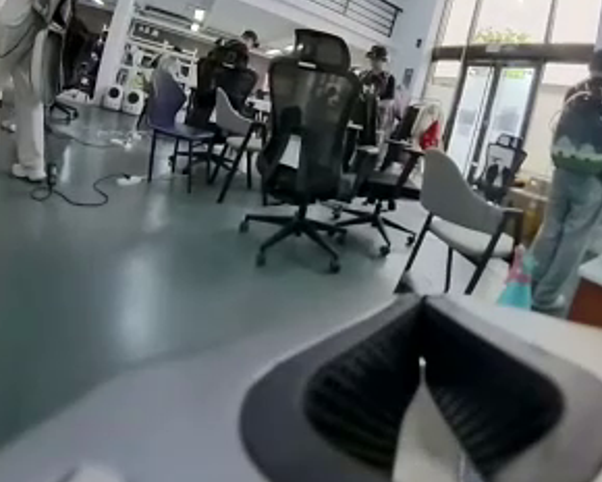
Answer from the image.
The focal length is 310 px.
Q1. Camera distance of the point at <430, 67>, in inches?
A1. 207.4

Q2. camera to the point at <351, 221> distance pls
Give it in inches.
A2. 88.1

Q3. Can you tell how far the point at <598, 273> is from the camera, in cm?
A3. 91.4

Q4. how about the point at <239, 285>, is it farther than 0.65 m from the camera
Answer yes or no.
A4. Yes.

